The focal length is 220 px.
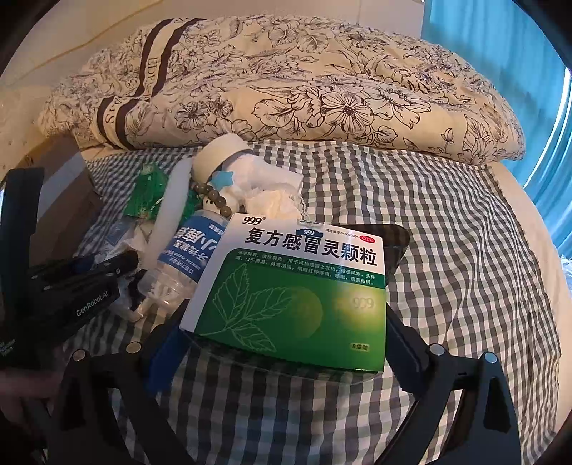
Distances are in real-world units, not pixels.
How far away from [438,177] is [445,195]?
4.0 cm

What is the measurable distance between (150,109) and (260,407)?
0.503m

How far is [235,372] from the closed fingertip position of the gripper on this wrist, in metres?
0.075

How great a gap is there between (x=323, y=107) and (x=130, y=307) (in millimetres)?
367

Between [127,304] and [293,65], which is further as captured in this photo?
[293,65]

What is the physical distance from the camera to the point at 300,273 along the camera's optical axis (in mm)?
97

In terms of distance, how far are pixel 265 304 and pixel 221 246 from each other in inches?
1.56

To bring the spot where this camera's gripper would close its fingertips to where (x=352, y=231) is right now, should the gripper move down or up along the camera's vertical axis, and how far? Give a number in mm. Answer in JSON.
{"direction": "up", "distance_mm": 41}

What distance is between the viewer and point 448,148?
30.3cm

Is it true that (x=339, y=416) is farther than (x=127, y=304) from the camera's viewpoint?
No

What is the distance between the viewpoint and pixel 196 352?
5.88 inches

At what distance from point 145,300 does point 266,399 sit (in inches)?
5.19

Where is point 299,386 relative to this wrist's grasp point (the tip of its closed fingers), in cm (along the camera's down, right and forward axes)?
(7.1, 0.9, 0.8)

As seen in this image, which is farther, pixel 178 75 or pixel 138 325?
pixel 178 75

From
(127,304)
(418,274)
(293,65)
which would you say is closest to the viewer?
(127,304)

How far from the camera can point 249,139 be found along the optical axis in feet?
1.123

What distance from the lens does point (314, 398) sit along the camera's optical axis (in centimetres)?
13.0

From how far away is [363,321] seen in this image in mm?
82

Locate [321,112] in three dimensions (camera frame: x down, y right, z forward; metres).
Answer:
(-0.202, 0.056, 0.306)

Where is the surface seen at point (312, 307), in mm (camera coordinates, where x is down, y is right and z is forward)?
(27, 11, 87)

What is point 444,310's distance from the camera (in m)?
0.158

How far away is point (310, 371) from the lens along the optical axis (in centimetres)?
7.9

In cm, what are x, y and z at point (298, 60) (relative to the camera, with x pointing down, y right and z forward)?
(-42.9, 3.1, 39.6)

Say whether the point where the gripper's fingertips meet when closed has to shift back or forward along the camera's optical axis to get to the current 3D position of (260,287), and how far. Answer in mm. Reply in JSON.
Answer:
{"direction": "back", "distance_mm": 36}

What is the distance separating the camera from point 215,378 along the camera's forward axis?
0.138 metres

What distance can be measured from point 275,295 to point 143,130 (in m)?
0.434

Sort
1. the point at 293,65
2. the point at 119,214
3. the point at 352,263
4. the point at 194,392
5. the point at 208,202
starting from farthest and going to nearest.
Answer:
the point at 293,65 → the point at 119,214 → the point at 208,202 → the point at 194,392 → the point at 352,263
